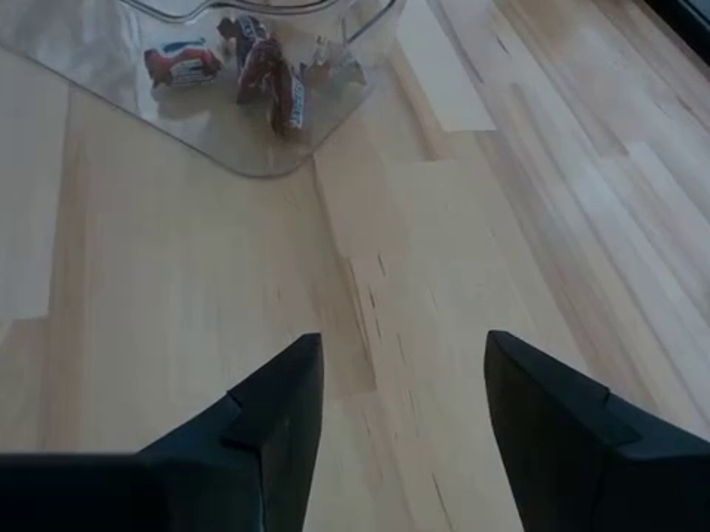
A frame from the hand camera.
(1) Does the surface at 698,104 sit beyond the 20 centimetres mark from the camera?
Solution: Yes.
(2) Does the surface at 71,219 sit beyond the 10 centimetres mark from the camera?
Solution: Yes.
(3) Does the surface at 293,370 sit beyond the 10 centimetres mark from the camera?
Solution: No.
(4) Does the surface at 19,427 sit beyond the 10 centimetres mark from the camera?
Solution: Yes.
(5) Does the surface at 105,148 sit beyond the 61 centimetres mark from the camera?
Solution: No.
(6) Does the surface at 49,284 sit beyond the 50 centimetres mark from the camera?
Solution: No.
